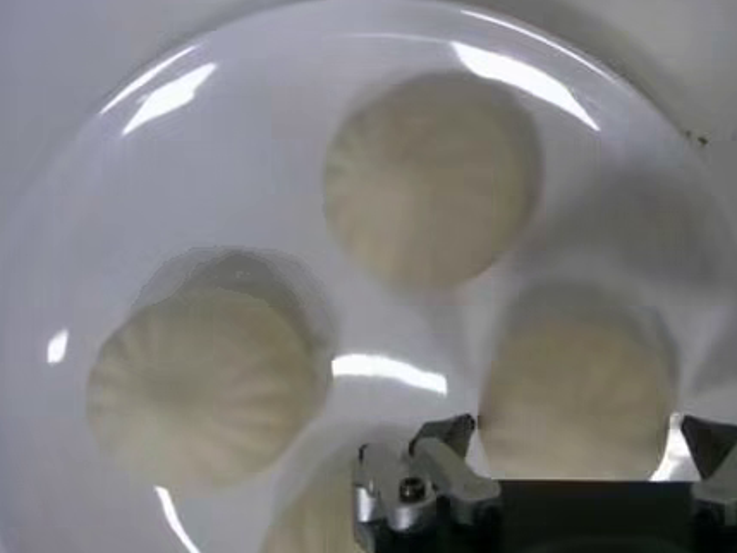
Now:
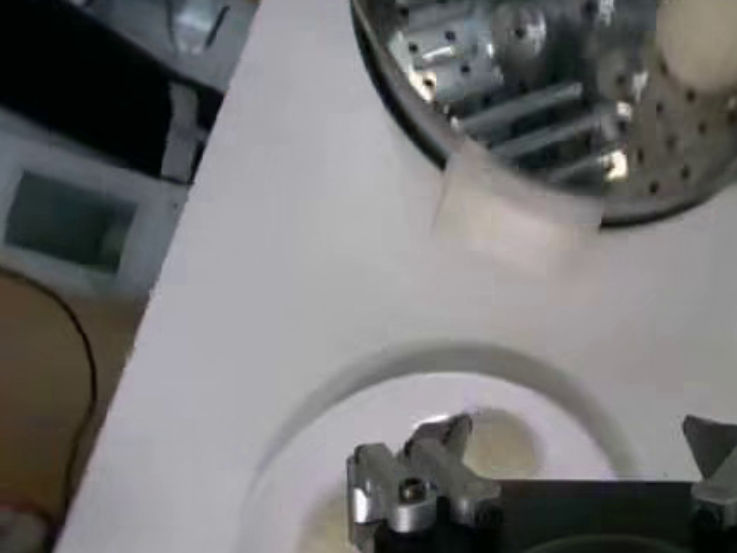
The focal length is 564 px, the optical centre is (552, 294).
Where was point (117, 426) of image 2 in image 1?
out of view
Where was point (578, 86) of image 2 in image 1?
out of view
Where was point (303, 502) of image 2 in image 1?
[88, 309]
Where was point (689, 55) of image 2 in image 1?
out of view
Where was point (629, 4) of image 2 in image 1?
out of view
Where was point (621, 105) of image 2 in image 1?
out of view
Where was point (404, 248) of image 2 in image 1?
out of view
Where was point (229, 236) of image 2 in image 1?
out of view
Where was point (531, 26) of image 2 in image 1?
out of view
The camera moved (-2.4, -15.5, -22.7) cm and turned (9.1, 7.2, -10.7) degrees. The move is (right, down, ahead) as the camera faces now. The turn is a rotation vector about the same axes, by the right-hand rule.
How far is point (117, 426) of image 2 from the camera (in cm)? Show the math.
In image 1: out of view, so can't triangulate
Depth by eye ≈ 41.7 cm
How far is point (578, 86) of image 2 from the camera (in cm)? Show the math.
In image 1: out of view, so can't triangulate
Depth by eye ≈ 36.2 cm
